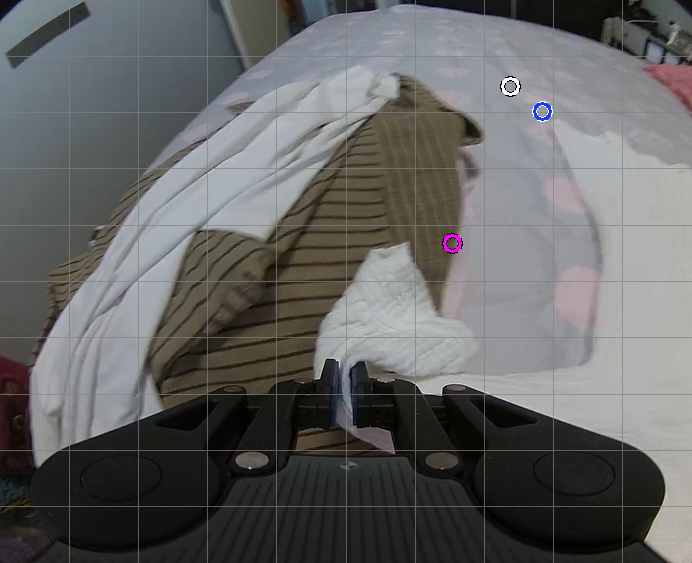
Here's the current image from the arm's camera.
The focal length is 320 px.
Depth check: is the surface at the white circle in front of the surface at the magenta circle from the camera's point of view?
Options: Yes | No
No

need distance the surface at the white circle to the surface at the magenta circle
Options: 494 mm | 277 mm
494 mm

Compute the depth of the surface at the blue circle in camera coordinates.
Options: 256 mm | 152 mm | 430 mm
430 mm

